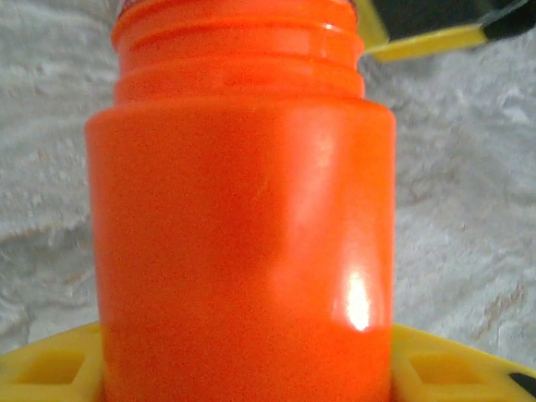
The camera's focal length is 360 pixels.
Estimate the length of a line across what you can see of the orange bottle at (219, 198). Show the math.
True size ≈ 5.1 cm
Edges: (91, 198), (394, 198)
Size in the image = 394 - 91 = 303 px
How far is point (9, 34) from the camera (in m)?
0.264
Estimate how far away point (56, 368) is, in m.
0.069
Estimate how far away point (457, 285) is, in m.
0.290
